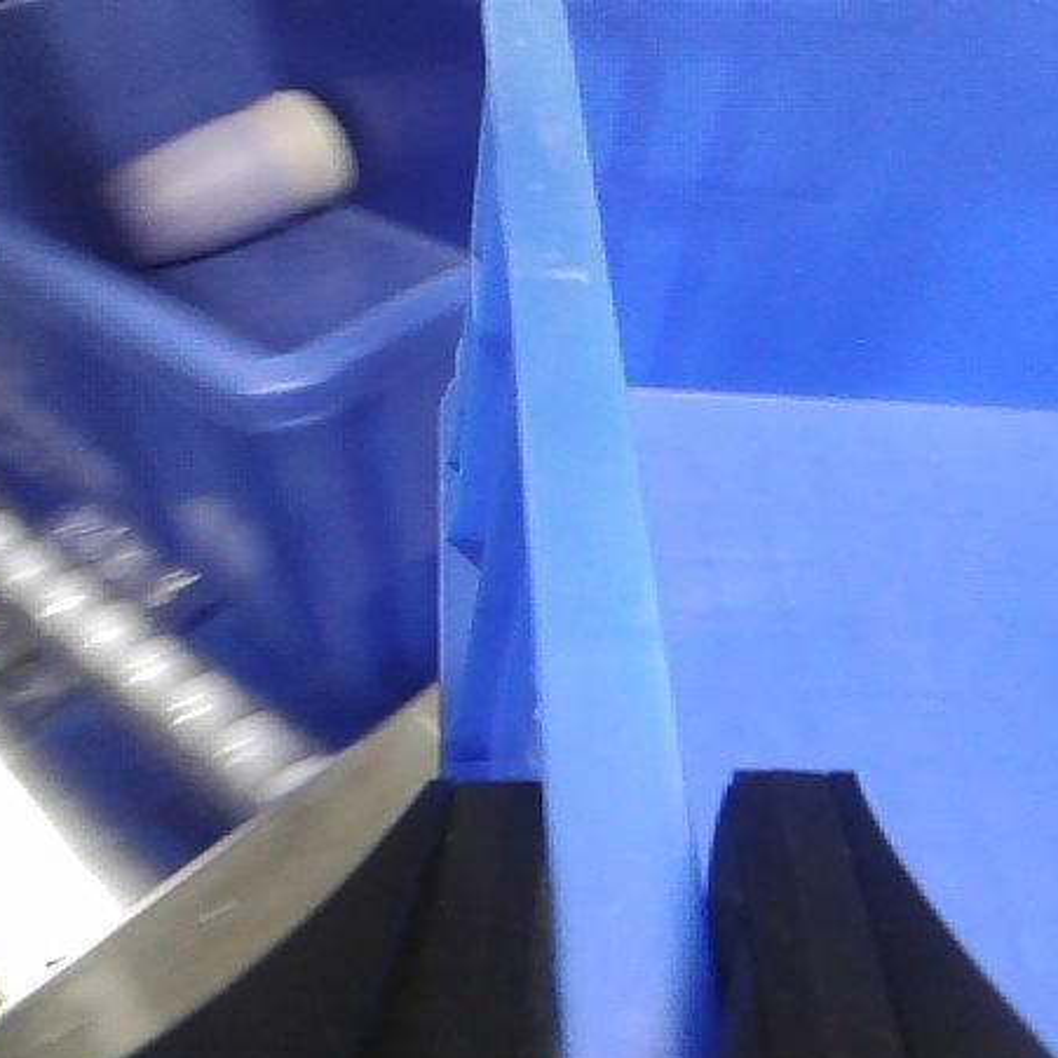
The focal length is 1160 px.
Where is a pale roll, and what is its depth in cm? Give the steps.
Pixel: (235, 172)
Endpoints: (122, 227), (343, 131)
Span in pixels = sqrt((343 - 122)**2 + (227 - 131)**2) = 241 px
Real span ~ 14.7 cm
Distance from the camera = focal length * real span / span in pixels = 1160 * 14.7 / 241 = 70.8 cm
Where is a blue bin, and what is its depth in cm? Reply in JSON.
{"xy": [974, 681], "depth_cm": 32.2}
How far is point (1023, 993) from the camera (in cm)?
27.7
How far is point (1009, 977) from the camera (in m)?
0.28
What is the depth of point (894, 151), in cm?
29.7
